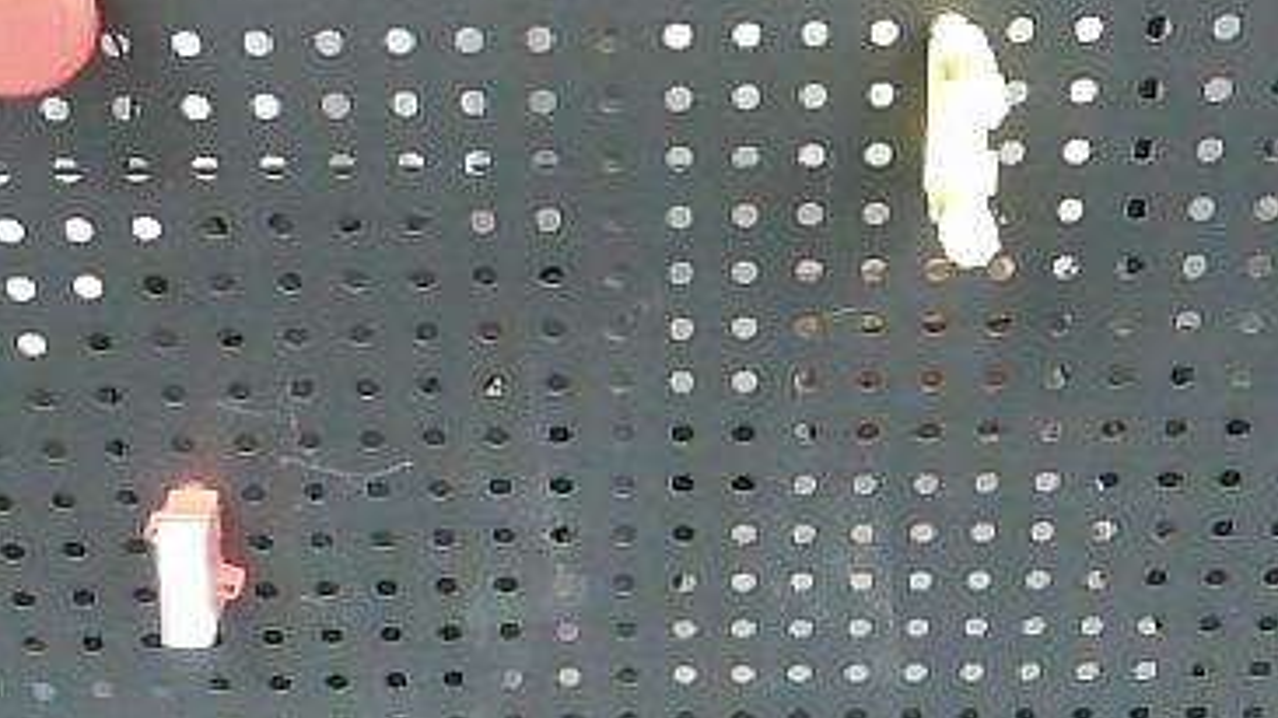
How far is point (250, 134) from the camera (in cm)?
39.8
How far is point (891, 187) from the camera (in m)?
0.413
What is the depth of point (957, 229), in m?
0.375
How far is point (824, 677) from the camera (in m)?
0.477
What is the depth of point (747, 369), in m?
0.434
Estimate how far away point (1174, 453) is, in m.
0.447
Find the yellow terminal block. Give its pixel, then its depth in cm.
(961, 166), 36.7 cm
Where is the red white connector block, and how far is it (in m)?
(197, 576), 0.437 m
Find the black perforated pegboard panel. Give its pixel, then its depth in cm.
(407, 155), 40.4 cm
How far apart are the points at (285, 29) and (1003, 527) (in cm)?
22.3
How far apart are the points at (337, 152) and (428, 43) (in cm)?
3.5
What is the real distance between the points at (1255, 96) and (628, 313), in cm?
15.9
